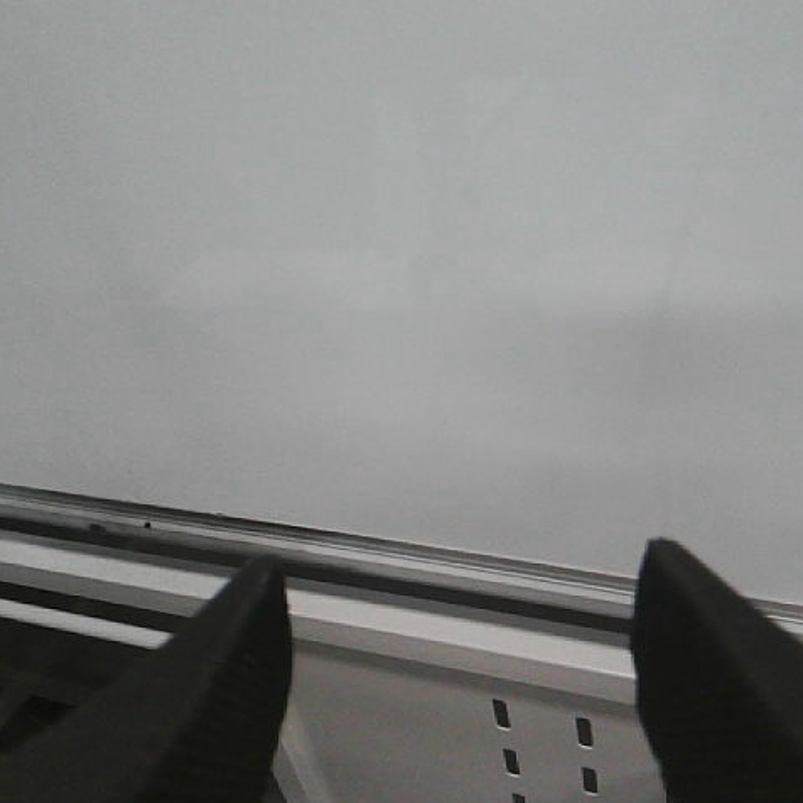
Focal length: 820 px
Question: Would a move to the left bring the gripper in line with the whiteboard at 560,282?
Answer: No.

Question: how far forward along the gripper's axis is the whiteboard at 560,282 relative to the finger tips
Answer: About 13.2 centimetres.

